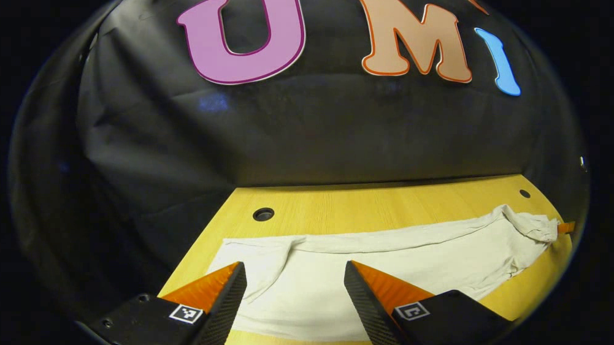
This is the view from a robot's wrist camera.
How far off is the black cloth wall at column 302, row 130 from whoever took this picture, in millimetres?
390 millimetres
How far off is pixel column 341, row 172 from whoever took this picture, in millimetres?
442 millimetres
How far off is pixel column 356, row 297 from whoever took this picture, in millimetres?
101 millimetres
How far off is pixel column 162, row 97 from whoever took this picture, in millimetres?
327 millimetres
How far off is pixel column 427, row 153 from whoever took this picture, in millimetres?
378 millimetres
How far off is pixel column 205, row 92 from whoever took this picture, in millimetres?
334 millimetres
